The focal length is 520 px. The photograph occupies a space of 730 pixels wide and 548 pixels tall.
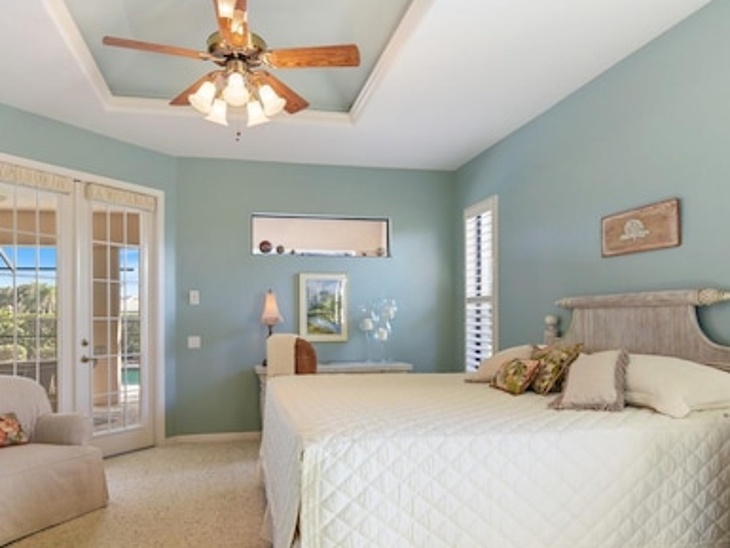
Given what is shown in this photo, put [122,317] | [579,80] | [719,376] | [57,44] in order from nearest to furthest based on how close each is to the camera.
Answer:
[719,376] < [57,44] < [579,80] < [122,317]

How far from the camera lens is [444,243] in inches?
218

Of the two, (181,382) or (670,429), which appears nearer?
(670,429)

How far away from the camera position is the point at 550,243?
3899 mm

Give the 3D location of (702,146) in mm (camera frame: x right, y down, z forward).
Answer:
(1655, -607, 2741)

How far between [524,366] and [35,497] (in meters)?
2.82

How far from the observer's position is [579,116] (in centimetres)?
364

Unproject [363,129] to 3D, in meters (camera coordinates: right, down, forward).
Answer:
(-0.03, -1.14, 4.34)

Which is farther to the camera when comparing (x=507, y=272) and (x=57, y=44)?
(x=507, y=272)

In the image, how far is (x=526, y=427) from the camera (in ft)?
6.34

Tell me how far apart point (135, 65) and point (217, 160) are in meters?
1.33

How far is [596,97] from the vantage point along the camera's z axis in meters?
3.49

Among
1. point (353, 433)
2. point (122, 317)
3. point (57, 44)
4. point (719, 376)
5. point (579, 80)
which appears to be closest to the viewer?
point (353, 433)

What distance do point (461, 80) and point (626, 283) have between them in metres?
1.61

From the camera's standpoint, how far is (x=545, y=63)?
10.8ft

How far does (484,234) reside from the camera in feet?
16.2

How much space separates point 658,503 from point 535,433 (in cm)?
57

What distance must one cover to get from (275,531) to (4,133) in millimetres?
3450

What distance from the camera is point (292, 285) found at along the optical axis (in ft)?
16.8

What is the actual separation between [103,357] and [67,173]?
5.00 feet

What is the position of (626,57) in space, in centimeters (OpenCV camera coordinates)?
(150, -123, 324)

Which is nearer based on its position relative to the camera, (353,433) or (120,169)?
(353,433)

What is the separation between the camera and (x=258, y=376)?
15.9 ft
